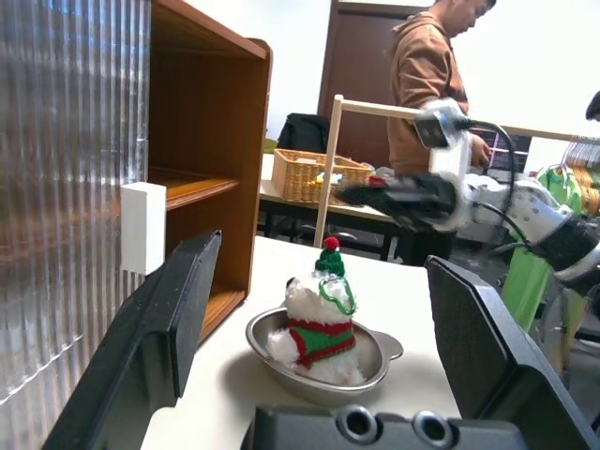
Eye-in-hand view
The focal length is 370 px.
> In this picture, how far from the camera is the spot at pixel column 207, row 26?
10.7 in.
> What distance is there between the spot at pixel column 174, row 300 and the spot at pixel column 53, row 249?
5.7 in.
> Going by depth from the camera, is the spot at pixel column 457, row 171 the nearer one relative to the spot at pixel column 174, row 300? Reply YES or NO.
NO.
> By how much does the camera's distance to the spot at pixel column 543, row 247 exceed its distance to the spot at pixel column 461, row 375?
12.1 in.
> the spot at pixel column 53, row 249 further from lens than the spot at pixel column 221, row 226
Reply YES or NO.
NO.
